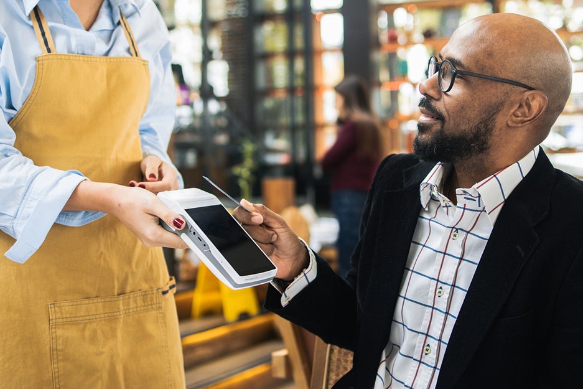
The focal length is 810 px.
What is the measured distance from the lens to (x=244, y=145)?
833 cm

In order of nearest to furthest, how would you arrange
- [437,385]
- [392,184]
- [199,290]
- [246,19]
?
1. [437,385]
2. [392,184]
3. [199,290]
4. [246,19]

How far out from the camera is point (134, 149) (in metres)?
1.84

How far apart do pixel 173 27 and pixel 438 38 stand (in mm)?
3716

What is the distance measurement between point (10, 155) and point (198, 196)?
38cm

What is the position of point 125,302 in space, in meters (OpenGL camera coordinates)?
(-0.34, -0.22, -1.72)

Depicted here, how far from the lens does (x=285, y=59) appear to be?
9664 millimetres

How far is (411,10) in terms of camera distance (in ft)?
33.0

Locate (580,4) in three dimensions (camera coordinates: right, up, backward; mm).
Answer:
(3440, 2260, -9353)

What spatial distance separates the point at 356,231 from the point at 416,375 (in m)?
4.63

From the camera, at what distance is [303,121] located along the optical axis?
9.79 m

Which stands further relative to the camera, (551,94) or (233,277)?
(551,94)

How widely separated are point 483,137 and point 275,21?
7.96 metres

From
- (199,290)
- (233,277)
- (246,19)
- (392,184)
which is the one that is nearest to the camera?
(233,277)

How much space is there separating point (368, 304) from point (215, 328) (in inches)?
140

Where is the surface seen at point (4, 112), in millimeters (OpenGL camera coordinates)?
(-562, 162, -1618)

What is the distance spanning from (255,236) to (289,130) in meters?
7.96

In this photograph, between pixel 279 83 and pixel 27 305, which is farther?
pixel 279 83

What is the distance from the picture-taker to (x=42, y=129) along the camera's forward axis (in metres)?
1.66

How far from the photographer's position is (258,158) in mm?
8720

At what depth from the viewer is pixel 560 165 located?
9471 mm

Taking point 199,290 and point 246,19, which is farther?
point 246,19

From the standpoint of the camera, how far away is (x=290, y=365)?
223cm
